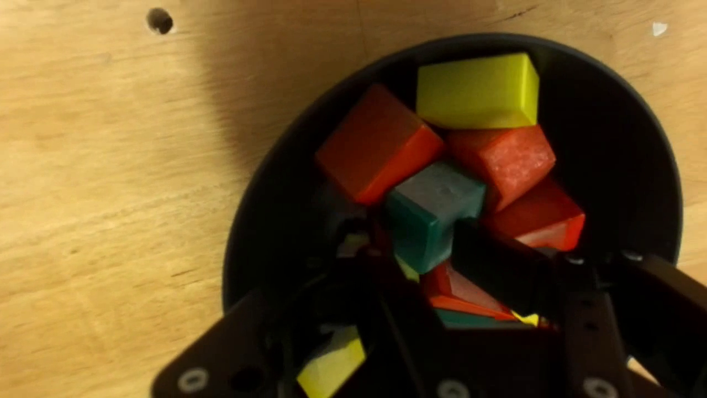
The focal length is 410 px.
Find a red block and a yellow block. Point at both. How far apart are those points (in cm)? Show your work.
Red block: pixel (381, 146), depth ≈ 14.6 cm
Yellow block: pixel (478, 94), depth ≈ 13.3 cm
Difference in the image plane ≈ 3.5 cm
Depth difference = 14.6 − 13.3 = 1.3 cm
Distance = √(difference in the image plane² + depth difference²) = √(3.5² + 1.3²) = 3.7 cm
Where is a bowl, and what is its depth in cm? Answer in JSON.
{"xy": [624, 155], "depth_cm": 15.2}
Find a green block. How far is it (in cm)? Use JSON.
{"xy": [433, 194], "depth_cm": 14.7}
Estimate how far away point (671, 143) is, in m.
0.217
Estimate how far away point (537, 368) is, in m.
0.082
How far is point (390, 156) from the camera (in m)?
0.145
